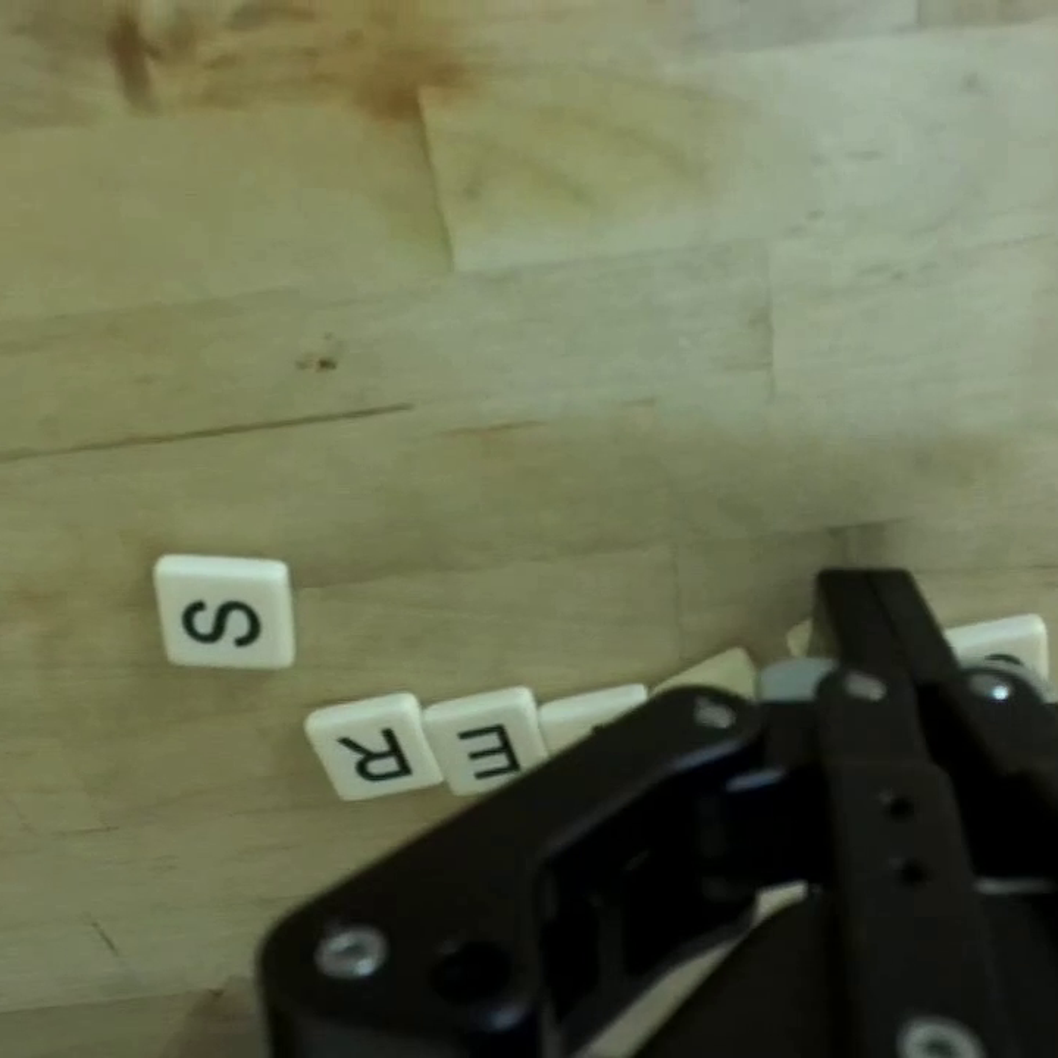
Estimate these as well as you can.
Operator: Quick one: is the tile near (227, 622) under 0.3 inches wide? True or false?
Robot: false
